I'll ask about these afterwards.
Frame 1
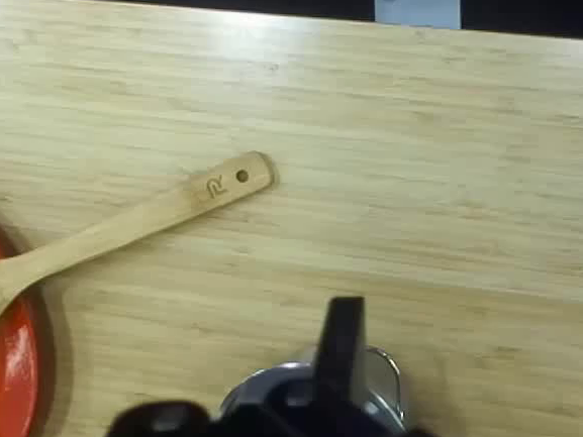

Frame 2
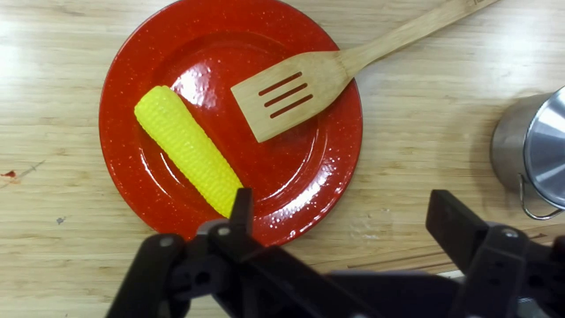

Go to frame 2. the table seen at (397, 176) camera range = 34.8 centimeters
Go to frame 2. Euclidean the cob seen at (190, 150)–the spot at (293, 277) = 23.0 centimeters
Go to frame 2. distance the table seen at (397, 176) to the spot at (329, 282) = 28.8 centimeters
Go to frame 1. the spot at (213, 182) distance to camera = 47.4 centimeters
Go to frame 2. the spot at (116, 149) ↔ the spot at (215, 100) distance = 10.6 centimeters
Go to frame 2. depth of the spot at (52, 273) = 34.0 centimeters
